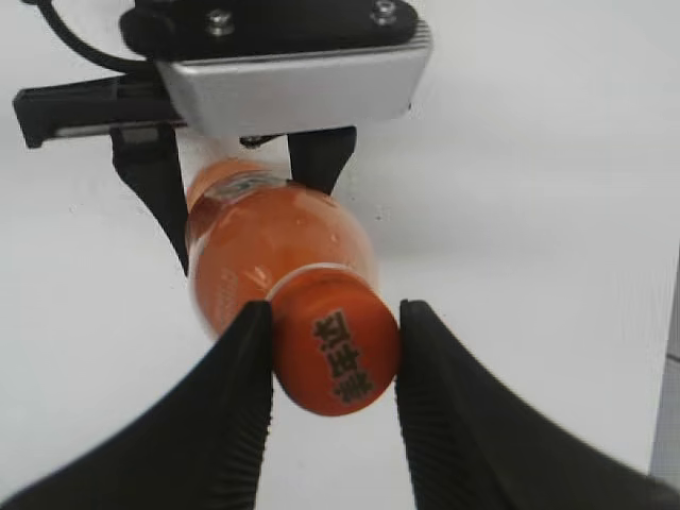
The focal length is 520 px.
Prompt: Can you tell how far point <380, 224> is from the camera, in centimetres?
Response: 36.5 cm

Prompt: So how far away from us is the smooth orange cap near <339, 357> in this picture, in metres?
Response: 0.109 m

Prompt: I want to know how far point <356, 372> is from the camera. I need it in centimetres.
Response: 11.1 cm

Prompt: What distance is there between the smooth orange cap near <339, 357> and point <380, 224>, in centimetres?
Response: 26.0 cm

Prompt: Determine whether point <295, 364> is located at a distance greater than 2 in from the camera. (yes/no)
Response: yes

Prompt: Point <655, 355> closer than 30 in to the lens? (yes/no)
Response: yes

